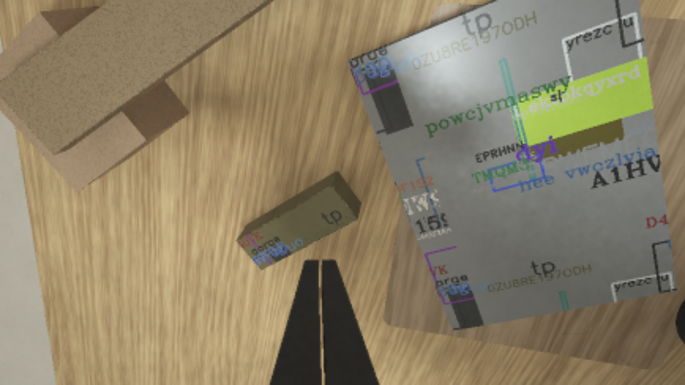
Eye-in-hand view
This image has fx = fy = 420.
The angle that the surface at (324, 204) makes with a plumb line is 90 deg.
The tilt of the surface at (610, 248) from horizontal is 0 deg.
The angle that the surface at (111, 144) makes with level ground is 0 deg.
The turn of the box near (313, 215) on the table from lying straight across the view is 35 deg.
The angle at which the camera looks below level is 62 deg.
